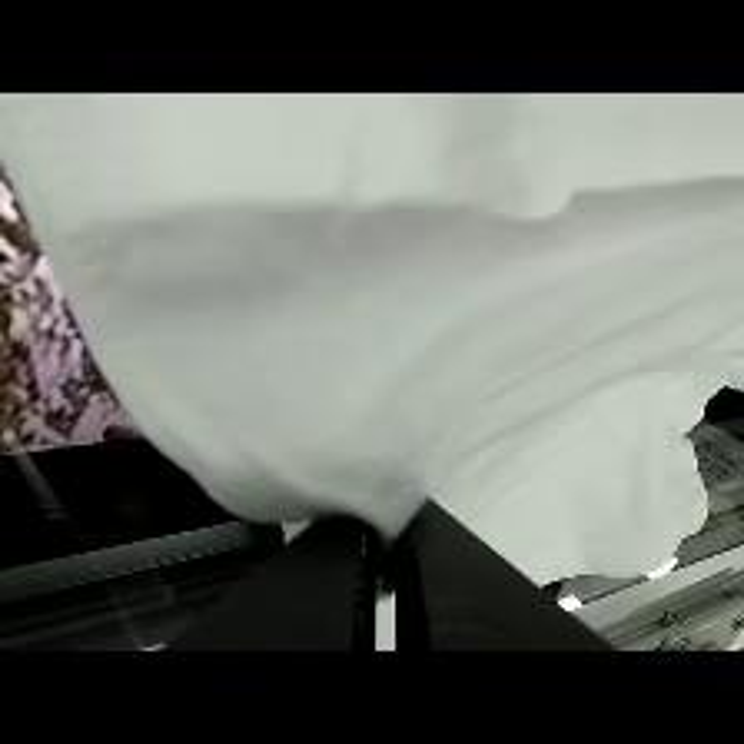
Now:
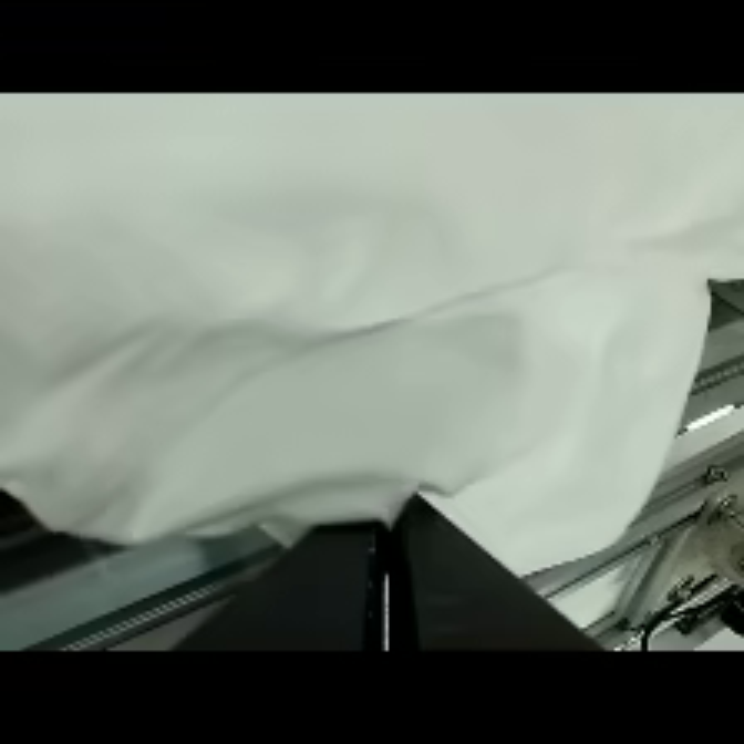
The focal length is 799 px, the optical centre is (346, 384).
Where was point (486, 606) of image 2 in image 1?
on the gripper
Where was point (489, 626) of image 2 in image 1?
on the gripper
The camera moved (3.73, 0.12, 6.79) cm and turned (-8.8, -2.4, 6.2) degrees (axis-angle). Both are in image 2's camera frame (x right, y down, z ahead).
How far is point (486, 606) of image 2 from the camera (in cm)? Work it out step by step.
Match in image 1: it moves with the camera, so can't triangulate
Estimated depth ≈ 12.1 cm
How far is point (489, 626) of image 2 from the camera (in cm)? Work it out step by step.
Match in image 1: it moves with the camera, so can't triangulate
Estimated depth ≈ 11.7 cm
